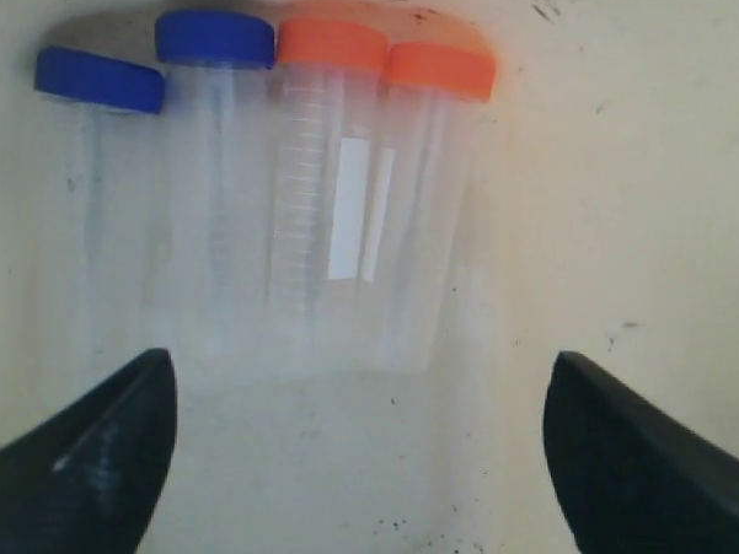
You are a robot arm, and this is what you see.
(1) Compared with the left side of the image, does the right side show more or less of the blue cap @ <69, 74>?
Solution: less
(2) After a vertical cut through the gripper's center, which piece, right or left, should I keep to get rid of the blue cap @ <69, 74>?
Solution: right
